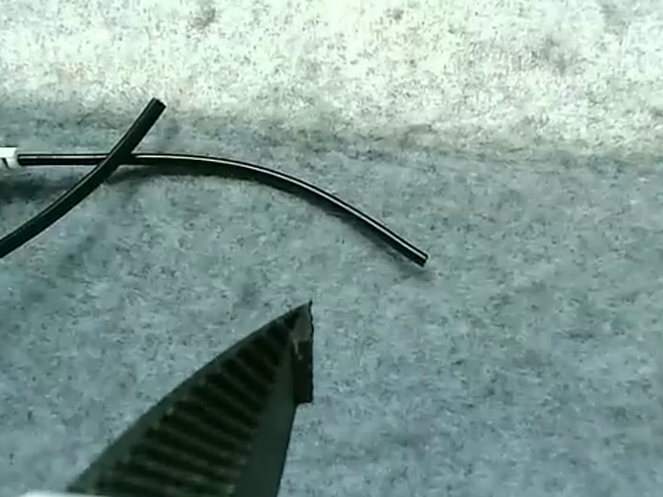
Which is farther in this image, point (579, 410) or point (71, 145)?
point (71, 145)

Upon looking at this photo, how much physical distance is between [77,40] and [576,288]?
0.172 meters

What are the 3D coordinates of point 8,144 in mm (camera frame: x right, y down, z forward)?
(-102, -33, 199)

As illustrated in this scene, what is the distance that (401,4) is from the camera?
0.188 m

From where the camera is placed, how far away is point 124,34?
19.7 cm

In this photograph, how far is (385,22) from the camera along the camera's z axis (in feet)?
0.617

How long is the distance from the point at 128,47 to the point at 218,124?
3.9cm

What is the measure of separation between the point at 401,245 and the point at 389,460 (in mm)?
63

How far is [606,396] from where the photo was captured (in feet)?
0.576

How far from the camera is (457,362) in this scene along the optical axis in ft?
0.588

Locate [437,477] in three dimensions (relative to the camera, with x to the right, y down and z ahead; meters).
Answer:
(0.031, 0.066, 0.179)

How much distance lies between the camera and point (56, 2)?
20.0 centimetres

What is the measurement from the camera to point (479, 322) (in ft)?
0.588

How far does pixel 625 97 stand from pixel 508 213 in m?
0.049

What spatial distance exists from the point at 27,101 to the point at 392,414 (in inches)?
5.91

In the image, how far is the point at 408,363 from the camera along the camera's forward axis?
0.181 m

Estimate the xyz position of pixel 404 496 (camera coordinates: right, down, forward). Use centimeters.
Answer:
(2.1, 7.2, 18.0)

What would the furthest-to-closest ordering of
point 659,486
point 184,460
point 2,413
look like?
point 2,413
point 659,486
point 184,460

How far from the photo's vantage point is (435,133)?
0.185 meters

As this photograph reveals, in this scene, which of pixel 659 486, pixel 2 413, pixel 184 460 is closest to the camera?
pixel 184 460

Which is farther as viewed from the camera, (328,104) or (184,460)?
(328,104)

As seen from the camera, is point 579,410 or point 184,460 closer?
point 184,460

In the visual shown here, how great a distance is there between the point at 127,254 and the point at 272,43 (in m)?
0.079
